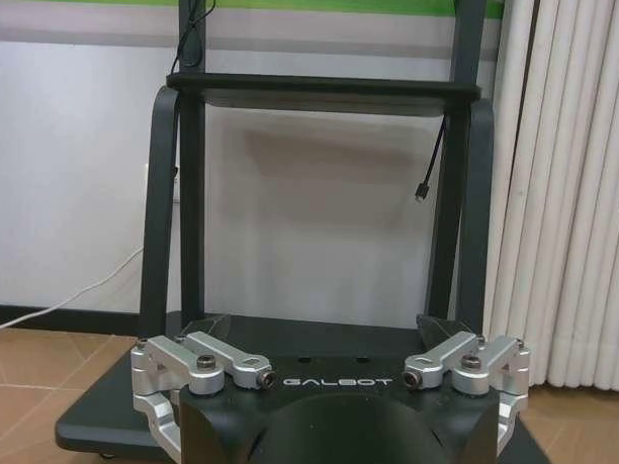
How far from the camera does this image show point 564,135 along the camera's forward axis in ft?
2.409

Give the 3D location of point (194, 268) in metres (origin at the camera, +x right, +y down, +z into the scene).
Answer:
(-0.241, 0.077, 0.827)

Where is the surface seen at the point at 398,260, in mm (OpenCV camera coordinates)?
(209, 67, 938)

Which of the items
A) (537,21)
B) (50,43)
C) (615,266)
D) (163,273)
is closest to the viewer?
(163,273)

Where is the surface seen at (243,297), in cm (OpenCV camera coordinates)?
(-16.1, 16.1, 96.4)

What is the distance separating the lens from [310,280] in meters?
0.952

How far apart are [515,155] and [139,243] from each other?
838mm

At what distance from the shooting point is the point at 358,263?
941 mm

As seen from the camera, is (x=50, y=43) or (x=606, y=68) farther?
(x=50, y=43)

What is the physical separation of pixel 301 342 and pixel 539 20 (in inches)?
29.71

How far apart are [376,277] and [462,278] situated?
1.092 ft

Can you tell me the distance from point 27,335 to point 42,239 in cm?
23.8

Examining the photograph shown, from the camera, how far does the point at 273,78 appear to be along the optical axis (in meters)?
0.584

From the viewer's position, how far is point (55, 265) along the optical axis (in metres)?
0.956

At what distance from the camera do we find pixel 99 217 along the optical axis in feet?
3.050

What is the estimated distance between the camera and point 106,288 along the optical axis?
3.165 feet

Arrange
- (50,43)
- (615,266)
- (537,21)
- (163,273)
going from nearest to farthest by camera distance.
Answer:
(163,273)
(537,21)
(615,266)
(50,43)

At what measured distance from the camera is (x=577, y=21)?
701mm

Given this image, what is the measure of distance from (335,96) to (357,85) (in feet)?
0.163

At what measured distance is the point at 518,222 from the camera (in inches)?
30.21

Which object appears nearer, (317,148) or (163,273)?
(163,273)

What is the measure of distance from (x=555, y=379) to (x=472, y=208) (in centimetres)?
47.2

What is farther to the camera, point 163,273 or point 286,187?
point 286,187
